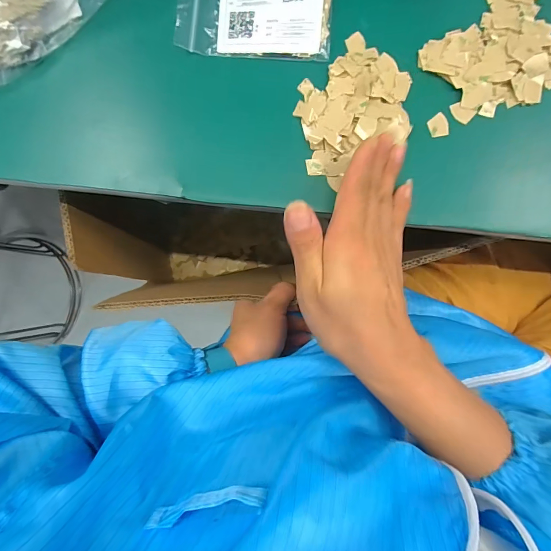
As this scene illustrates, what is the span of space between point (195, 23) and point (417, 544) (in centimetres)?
35.2

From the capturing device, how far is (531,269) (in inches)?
15.45

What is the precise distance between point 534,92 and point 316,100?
16.0cm

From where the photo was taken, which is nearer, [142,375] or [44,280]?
[142,375]

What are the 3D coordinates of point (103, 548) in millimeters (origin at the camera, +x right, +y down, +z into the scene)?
(-67, 106, 132)

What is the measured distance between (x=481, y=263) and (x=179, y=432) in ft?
1.191

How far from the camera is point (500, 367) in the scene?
289mm

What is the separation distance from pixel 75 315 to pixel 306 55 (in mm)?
981

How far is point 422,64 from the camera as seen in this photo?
0.861ft

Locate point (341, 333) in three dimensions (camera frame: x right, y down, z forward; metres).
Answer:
(0.039, 0.035, 0.209)

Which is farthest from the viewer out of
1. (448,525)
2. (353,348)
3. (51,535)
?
(353,348)

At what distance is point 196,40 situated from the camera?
264 millimetres

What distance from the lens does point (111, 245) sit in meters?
0.408

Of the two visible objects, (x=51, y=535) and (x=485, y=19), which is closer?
(x=51, y=535)

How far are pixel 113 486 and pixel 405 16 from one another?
1.170 feet

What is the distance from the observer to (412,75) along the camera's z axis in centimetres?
26.4

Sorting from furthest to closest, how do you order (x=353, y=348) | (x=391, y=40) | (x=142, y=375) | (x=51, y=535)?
(x=391, y=40), (x=142, y=375), (x=353, y=348), (x=51, y=535)

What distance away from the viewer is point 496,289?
385 millimetres

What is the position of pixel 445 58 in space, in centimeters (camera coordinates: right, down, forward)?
(12.6, -16.3, 25.9)

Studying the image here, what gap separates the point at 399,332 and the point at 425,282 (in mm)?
194

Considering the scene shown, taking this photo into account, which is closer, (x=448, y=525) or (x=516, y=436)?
(x=448, y=525)

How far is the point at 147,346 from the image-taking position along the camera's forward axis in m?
0.252

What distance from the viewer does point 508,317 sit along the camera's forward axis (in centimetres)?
38.5
